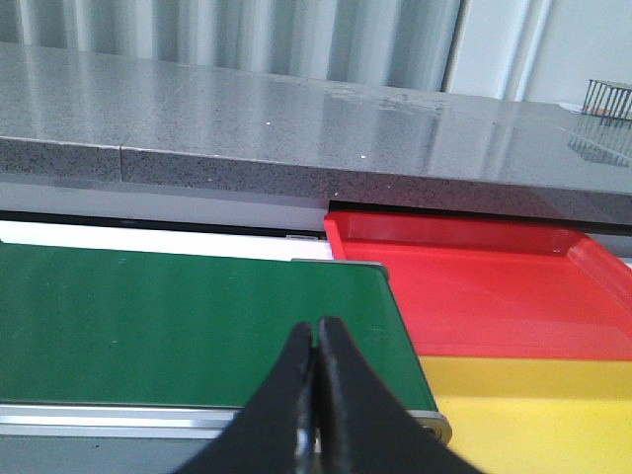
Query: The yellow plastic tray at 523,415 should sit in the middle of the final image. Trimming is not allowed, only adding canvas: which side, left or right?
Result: right
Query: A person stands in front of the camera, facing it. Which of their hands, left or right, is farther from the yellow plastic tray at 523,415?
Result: right
